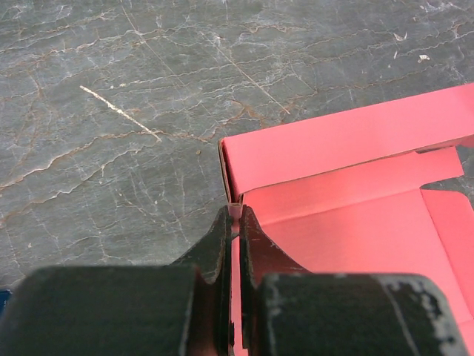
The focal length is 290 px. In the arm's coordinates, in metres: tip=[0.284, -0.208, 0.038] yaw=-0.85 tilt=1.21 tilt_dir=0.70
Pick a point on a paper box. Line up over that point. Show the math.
Paper box: at (329, 183)
Going straight down, the gripper lands at: (236, 216)
Error right in the image ≈ 0.061 m
Error up in the image ≈ 0.027 m
Image right, in the arm's axes = (cos(yaw), sin(yaw)) = (cos(-0.85), sin(-0.85)) = (0.660, -0.751)
Image up, in the arm's axes = (-sin(yaw), cos(yaw)) = (0.751, 0.660)
Move = error right × image right + error up × image up = 0.061 × (0.660, -0.751) + 0.027 × (0.751, 0.660) = (0.061, -0.028) m
Goal = tip + move = (0.284, -0.208) + (0.061, -0.028) = (0.345, -0.236) m
Length of the move = √(0.061² + (-0.028)²) = 0.067 m
Lined up to begin with (within 0.02 m)? 0.067 ≥ 0.02, so no
